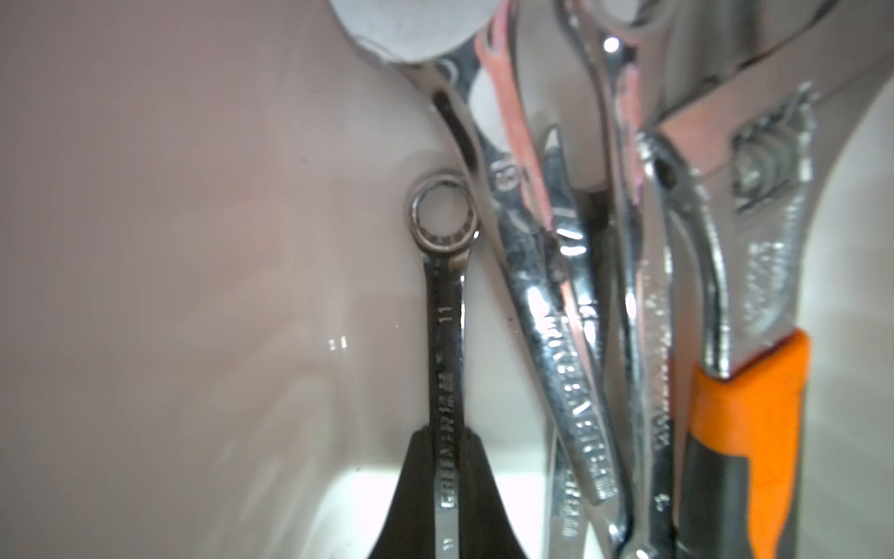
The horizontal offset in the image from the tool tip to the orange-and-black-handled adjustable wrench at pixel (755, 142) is 56 millimeters to the right.
